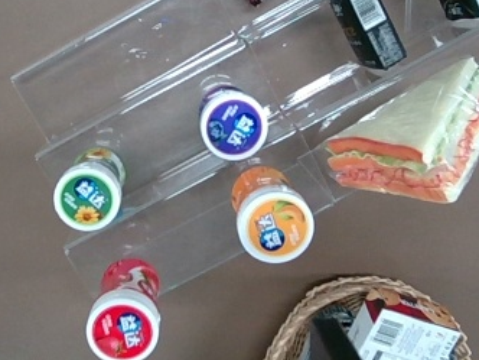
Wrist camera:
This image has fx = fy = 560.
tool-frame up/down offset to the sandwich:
1.5 cm up
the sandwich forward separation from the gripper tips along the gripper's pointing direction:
22.5 cm
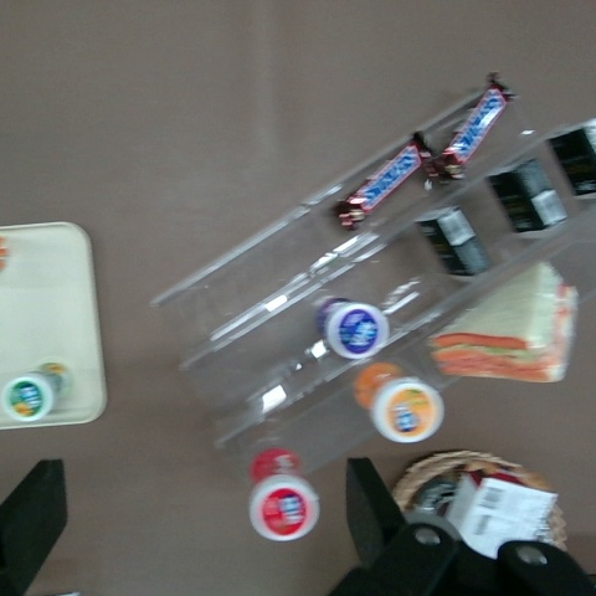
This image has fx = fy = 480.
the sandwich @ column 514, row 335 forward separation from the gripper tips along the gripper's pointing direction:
24.7 cm
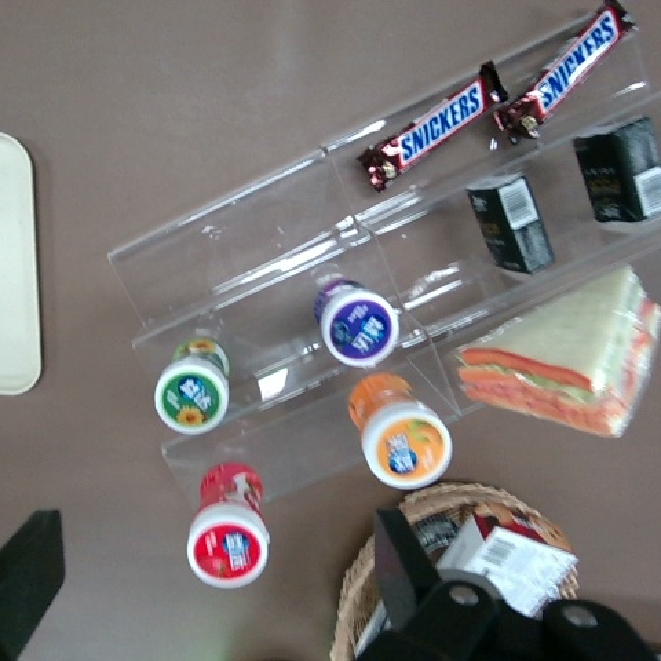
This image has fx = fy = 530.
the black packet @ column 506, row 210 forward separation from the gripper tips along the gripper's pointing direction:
25.5 cm
